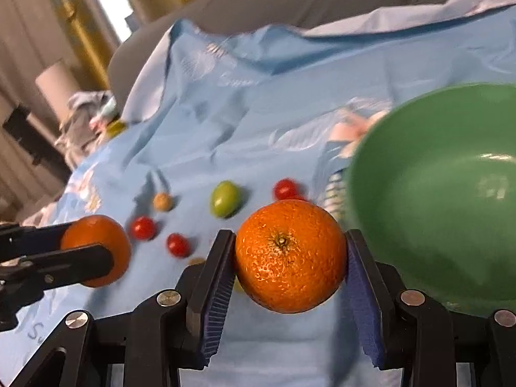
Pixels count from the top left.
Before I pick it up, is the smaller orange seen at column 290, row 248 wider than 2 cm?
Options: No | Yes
Yes
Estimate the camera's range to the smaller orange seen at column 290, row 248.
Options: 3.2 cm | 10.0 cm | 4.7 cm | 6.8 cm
10.0 cm
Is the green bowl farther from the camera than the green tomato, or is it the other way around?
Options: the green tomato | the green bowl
the green tomato
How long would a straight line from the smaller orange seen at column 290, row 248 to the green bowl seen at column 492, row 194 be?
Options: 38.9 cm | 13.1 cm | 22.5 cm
22.5 cm
